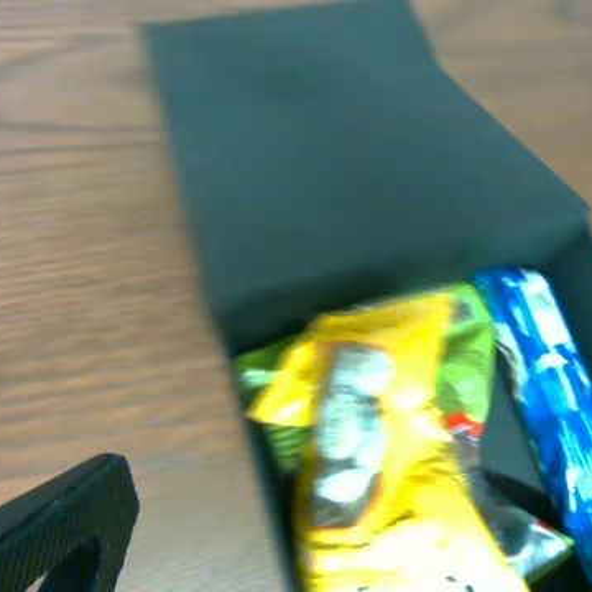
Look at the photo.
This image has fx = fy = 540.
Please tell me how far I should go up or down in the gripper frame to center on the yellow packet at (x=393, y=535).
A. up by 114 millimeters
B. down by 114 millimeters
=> B.
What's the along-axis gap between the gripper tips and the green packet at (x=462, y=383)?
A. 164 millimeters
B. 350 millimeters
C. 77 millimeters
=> A.
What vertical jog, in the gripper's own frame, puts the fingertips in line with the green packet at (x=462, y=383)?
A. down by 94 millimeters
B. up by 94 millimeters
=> A.
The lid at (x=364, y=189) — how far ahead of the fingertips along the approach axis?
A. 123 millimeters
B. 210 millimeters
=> B.
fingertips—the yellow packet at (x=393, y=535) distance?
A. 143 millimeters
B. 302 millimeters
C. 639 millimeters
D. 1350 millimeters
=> A.
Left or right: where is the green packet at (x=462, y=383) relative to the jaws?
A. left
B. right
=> B.
